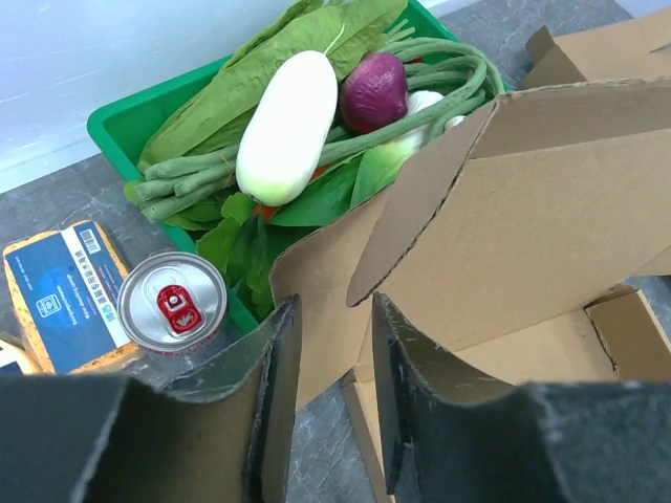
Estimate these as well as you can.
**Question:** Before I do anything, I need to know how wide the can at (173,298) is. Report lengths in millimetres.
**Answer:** 53 mm

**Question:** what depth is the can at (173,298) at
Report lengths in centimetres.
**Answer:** 20.4 cm

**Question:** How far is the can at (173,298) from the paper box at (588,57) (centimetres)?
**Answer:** 51.0 cm

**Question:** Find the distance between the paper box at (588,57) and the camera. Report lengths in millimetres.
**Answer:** 463 mm

